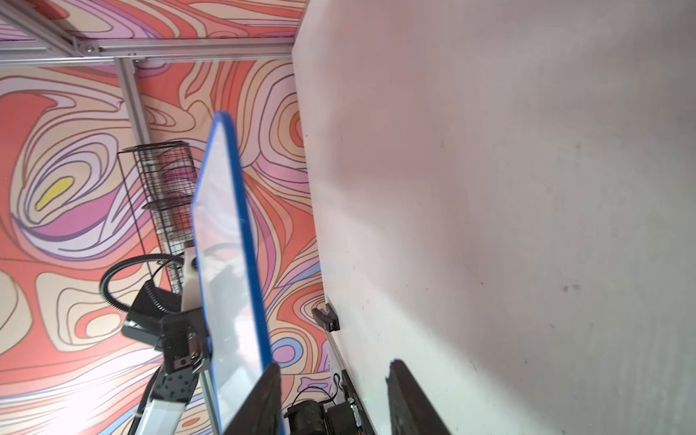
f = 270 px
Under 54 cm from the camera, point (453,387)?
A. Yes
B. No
A
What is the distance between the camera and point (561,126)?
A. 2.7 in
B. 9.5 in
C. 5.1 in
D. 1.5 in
C
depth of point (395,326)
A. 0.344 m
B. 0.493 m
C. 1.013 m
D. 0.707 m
A
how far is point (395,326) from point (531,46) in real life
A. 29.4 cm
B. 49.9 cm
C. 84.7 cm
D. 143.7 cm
A
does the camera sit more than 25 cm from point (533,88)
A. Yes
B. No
B
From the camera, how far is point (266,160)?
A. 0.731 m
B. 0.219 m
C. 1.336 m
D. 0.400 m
A
